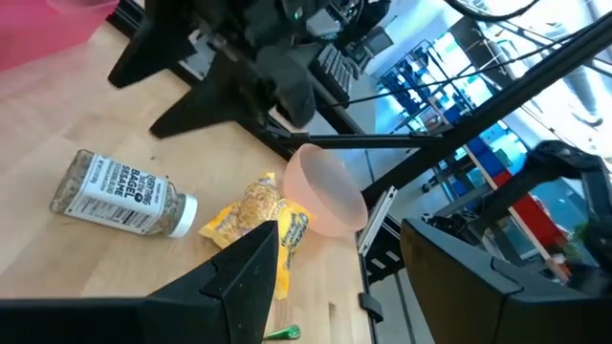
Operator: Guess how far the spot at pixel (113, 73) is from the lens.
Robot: 23.1 cm.
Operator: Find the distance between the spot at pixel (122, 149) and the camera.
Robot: It's about 33.4 cm away.
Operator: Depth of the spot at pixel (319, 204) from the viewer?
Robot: 45.0 cm, roughly.
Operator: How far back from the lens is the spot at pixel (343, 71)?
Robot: The camera is 99.0 cm from the spot at pixel (343, 71).
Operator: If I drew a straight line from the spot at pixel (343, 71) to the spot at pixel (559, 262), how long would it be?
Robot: 293.1 cm
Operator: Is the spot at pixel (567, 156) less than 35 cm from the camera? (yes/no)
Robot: No
